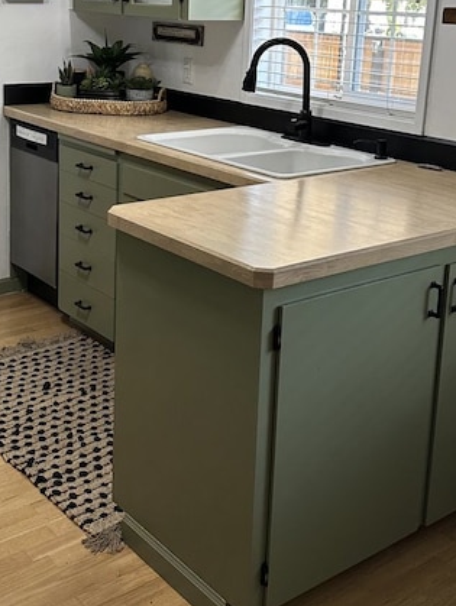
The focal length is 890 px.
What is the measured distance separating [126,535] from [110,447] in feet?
1.57

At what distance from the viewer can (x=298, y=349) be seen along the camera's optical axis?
194 centimetres

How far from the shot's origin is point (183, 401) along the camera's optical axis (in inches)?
84.0

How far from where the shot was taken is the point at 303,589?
2.17 meters

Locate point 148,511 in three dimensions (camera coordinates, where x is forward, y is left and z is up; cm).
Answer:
(234, 21, -53)

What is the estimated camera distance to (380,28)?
3.01m

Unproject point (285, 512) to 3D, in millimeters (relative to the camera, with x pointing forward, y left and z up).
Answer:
(2053, -127, -460)

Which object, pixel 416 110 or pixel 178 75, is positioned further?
pixel 178 75

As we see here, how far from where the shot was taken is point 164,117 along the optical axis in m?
3.76

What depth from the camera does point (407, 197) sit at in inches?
97.8

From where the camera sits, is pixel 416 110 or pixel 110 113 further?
pixel 110 113

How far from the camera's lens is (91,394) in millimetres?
3219

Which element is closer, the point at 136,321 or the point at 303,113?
the point at 136,321

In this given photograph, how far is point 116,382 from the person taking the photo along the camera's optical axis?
2343 millimetres

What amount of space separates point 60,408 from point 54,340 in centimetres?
62

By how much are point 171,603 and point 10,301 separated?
85.2 inches

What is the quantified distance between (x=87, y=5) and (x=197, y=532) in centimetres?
256

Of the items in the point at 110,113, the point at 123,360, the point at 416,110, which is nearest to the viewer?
the point at 123,360

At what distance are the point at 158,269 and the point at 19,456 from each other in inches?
40.4

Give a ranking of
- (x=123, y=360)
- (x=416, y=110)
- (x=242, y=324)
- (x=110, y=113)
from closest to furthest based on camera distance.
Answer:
(x=242, y=324) → (x=123, y=360) → (x=416, y=110) → (x=110, y=113)

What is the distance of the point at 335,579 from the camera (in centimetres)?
238

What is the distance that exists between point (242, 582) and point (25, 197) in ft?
7.75

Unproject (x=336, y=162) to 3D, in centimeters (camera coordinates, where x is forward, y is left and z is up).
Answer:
(301, -37, 48)
